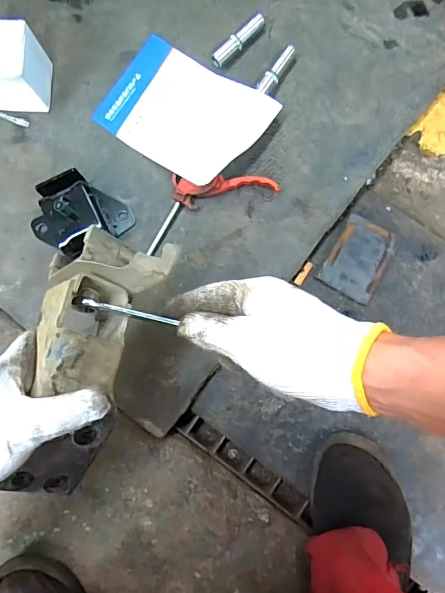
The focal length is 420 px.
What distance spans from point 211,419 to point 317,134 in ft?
1.240

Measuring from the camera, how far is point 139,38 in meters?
0.556

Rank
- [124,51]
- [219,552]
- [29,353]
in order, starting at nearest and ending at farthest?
1. [29,353]
2. [219,552]
3. [124,51]

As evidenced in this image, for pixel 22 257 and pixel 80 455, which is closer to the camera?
pixel 80 455

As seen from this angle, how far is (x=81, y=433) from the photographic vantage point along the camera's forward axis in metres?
0.362

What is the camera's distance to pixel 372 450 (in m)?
0.469

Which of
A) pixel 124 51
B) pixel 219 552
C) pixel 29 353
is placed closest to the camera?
pixel 29 353

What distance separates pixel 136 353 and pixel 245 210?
224mm

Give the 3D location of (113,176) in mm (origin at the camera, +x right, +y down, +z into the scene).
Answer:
(-141, -155, 545)

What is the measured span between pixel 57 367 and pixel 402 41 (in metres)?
0.547

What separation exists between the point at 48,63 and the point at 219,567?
2.181 feet

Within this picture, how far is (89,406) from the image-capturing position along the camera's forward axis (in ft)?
1.073

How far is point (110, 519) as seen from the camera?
1.680 ft

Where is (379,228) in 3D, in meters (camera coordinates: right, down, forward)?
(0.199, -0.087, 0.535)

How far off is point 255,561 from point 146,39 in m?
0.668

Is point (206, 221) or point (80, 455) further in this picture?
point (206, 221)

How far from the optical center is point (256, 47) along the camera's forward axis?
21.28 inches

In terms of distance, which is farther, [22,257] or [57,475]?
[22,257]

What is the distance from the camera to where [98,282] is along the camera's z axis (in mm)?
372

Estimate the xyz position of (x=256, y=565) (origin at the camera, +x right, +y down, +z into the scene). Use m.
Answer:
(0.040, 0.319, 0.498)

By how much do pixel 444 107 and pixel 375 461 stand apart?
0.440 meters

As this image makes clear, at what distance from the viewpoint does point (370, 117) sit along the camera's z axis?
1.721ft

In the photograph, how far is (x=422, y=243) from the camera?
0.536 metres
